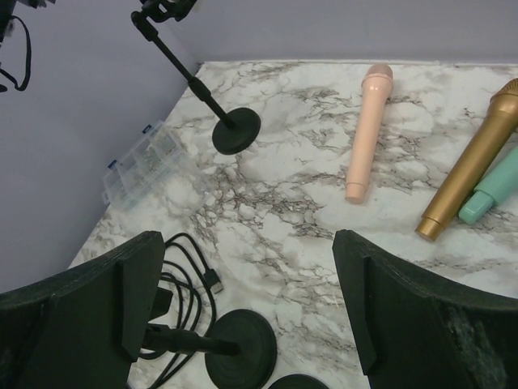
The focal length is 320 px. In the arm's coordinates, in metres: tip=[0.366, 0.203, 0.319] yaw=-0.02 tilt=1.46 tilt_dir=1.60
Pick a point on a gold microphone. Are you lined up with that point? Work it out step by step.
Gold microphone: at (498, 125)
Where the gripper would land if lowered vertically: (371, 336)
Error right in the image ≈ 0.203 m
Error up in the image ≈ 0.212 m
Image right, in the arm's axes = (cos(yaw), sin(yaw)) = (cos(-0.02), sin(-0.02)) = (1.000, -0.020)
Image up, in the arm's axes = (-sin(yaw), cos(yaw)) = (0.020, 1.000)
Move = error right * image right + error up * image up = 0.203 * (1.000, -0.020) + 0.212 * (0.020, 1.000) = (0.207, 0.208) m
Goal = tip + move = (0.366, 0.203) + (0.207, 0.208) = (0.573, 0.411) m
Distance to move = sqrt(0.207^2 + 0.208^2) = 0.293 m
Lined up (within 0.02 m)? 0.293 >= 0.02, so no
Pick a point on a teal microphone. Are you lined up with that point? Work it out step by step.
Teal microphone: at (498, 184)
Where the gripper would land if lowered vertically: (371, 336)
Error right in the image ≈ 0.176 m
Error up in the image ≈ 0.139 m
Image right, in the arm's axes = (cos(yaw), sin(yaw)) = (cos(-0.02), sin(-0.02)) = (1.000, -0.020)
Image up, in the arm's axes = (-sin(yaw), cos(yaw)) = (0.020, 1.000)
Move = error right * image right + error up * image up = 0.176 * (1.000, -0.020) + 0.139 * (0.020, 1.000) = (0.179, 0.135) m
Goal = tip + move = (0.366, 0.203) + (0.179, 0.135) = (0.545, 0.338) m
Distance to move = sqrt(0.179^2 + 0.135^2) = 0.224 m
Lined up (within 0.02 m)? 0.224 >= 0.02, so no
